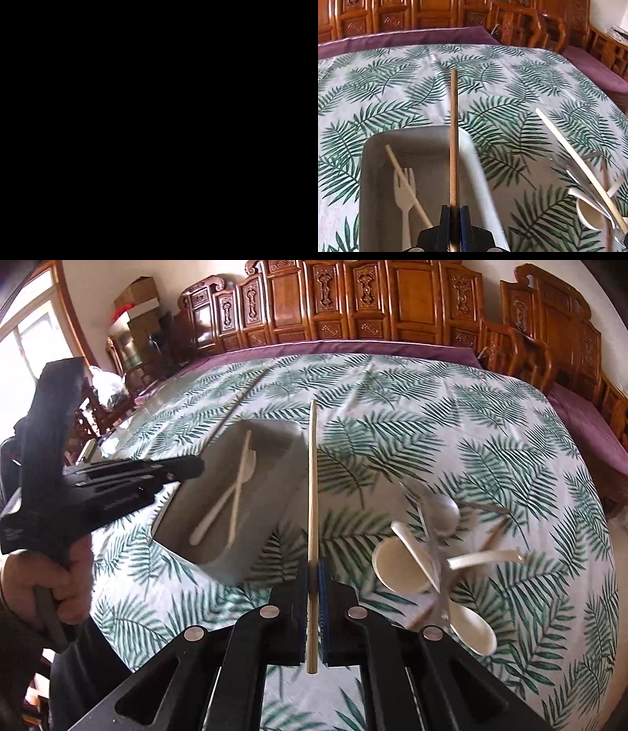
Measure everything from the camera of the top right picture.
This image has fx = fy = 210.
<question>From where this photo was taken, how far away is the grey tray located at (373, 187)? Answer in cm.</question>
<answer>~20.5 cm</answer>
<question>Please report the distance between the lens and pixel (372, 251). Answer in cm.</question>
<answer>~14.9 cm</answer>
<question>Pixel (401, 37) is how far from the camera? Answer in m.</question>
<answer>~0.956 m</answer>
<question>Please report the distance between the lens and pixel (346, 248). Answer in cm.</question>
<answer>~16.4 cm</answer>
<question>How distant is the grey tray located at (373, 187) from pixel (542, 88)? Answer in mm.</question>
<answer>~422 mm</answer>
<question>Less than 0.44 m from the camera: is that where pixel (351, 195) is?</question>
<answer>Yes</answer>
